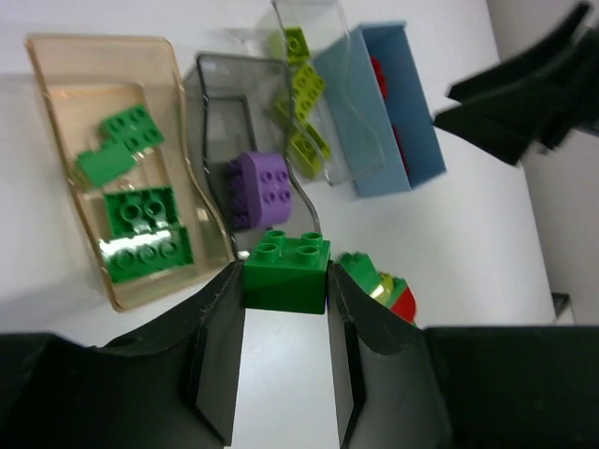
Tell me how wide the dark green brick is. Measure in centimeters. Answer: About 3.0cm, judging by the image.
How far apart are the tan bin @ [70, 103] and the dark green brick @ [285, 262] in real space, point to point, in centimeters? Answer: Roughly 22.1cm in a straight line.
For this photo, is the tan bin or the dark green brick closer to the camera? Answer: the dark green brick
